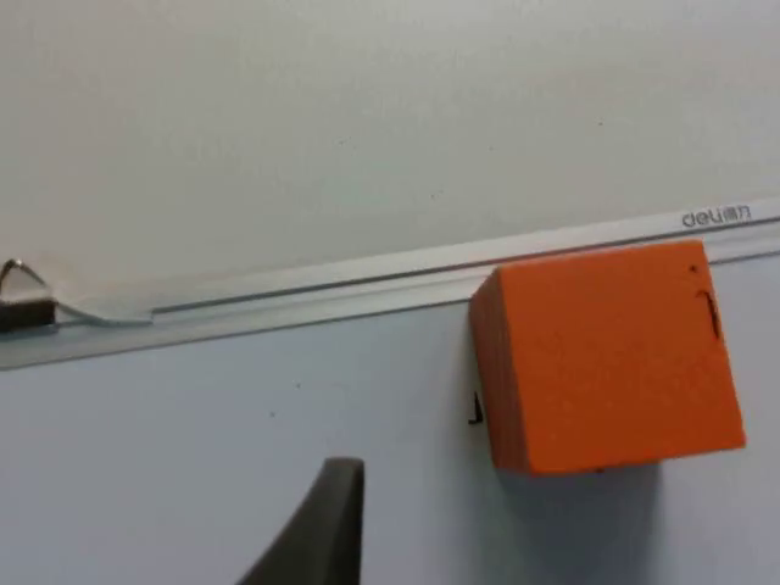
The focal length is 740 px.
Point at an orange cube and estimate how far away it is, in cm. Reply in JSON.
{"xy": [602, 356], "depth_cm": 17.2}
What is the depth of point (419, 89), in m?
0.242
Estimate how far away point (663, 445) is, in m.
0.168
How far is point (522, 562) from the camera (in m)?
0.216
